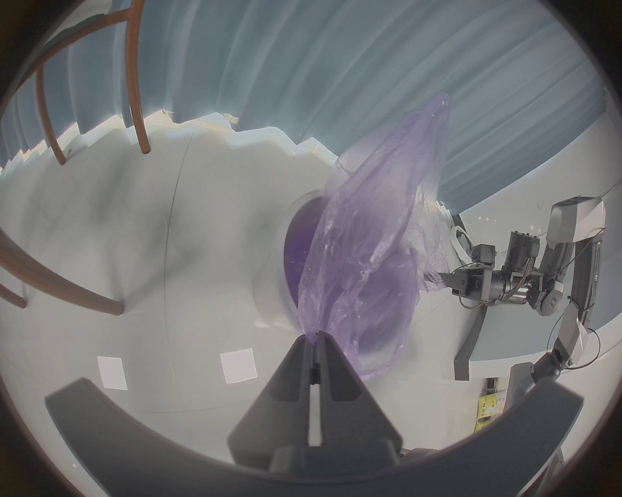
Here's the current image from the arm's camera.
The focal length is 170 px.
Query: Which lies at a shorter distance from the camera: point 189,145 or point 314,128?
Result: Point 189,145.
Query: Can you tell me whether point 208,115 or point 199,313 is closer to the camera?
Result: Point 199,313.
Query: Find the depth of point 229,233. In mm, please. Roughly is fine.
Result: 372 millimeters.
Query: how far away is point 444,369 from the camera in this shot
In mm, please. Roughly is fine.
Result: 597 millimeters.
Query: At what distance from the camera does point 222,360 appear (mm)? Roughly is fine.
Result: 267 millimeters.
